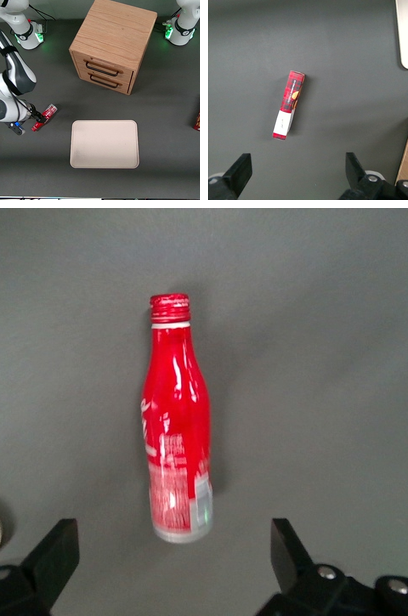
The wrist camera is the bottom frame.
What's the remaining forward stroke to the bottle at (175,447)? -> 7.5 cm
